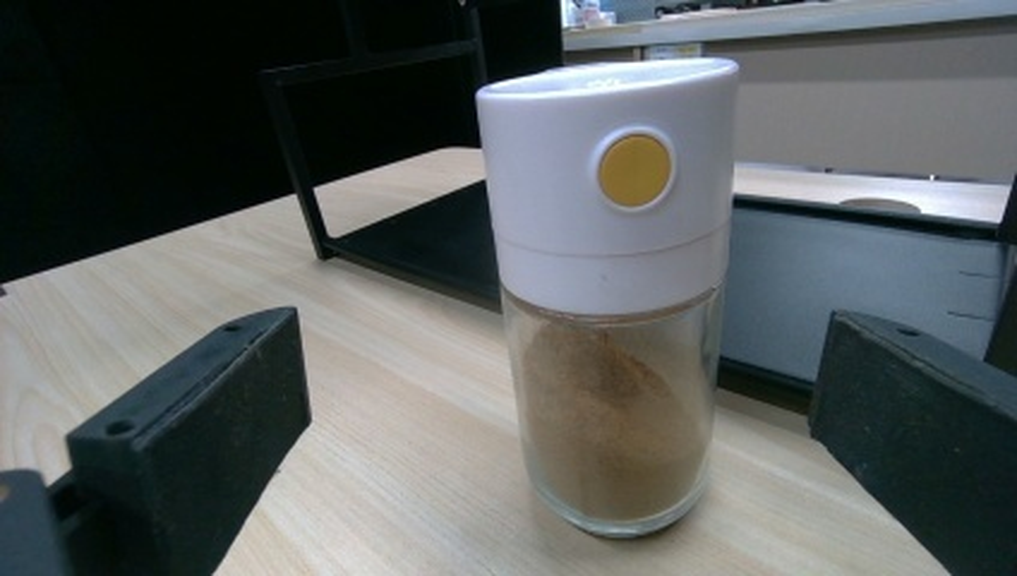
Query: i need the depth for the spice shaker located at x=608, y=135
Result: Approximately 10.9 cm.
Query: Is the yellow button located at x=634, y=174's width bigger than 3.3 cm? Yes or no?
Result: No.
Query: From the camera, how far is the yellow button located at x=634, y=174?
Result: Approximately 11.2 cm.
